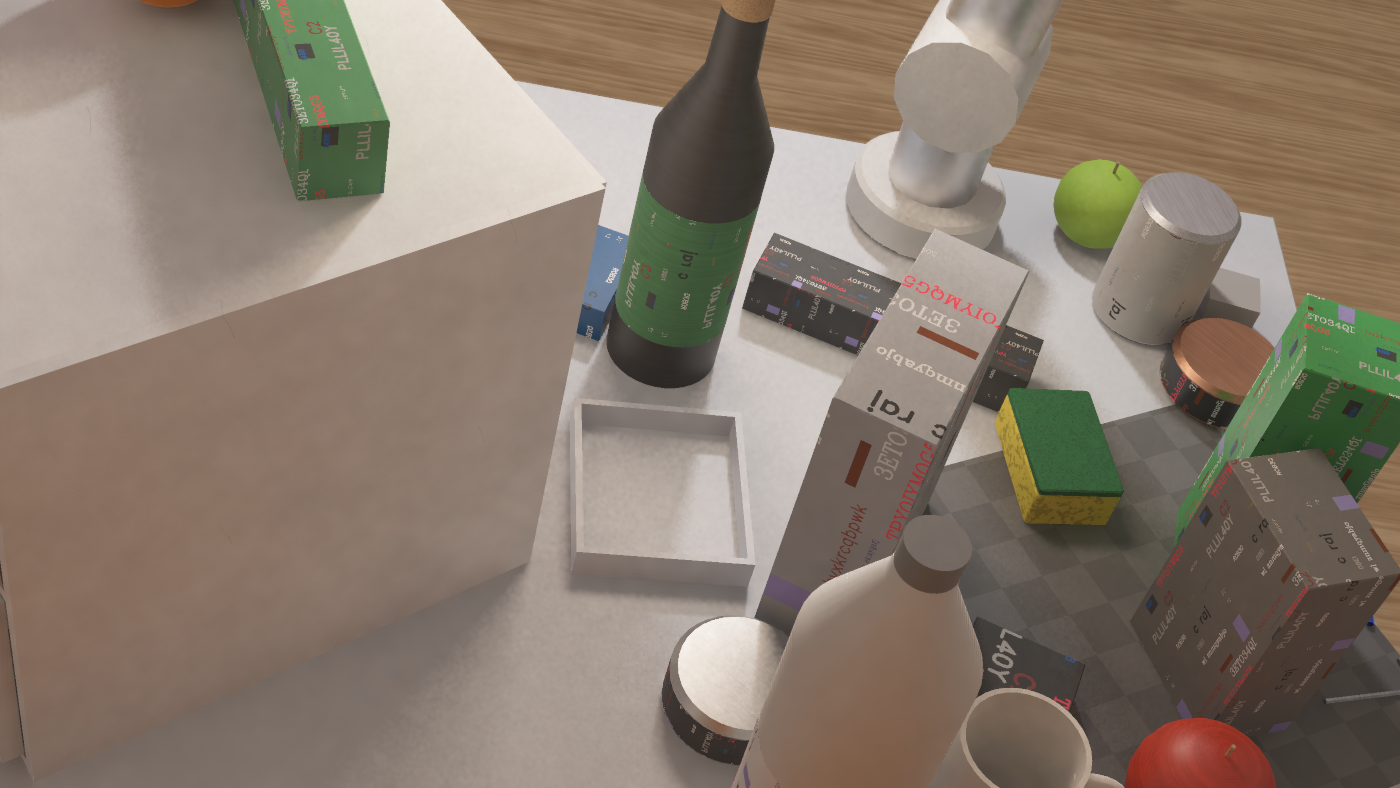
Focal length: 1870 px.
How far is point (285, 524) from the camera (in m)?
0.95
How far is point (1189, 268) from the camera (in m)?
1.32
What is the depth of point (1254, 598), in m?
1.07
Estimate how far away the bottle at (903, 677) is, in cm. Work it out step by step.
True span ≈ 8.6 cm
Edges: (790, 634), (972, 704)
Apparent span = sqrt((972 - 790)^2 + (704 - 634)^2) = 195 px
Distance from the camera = focal length * true span / apparent span = 1870 * 8.6 / 195 = 82.5 cm
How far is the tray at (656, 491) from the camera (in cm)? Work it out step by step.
True span ≈ 11.4 cm
Edges: (570, 486), (748, 498)
Apparent span = sqrt((748 - 570)^2 + (498 - 486)^2) = 178 px
Distance from the camera = focal length * true span / apparent span = 1870 * 11.4 / 178 = 119.8 cm
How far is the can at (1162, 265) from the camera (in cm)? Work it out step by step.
True span ≈ 12.7 cm
Edges: (1126, 338), (1205, 179)
Apparent span = sqrt((1205 - 1126)^2 + (338 - 179)^2) = 178 px
Distance from the camera = focal length * true span / apparent span = 1870 * 12.7 / 178 = 133.4 cm
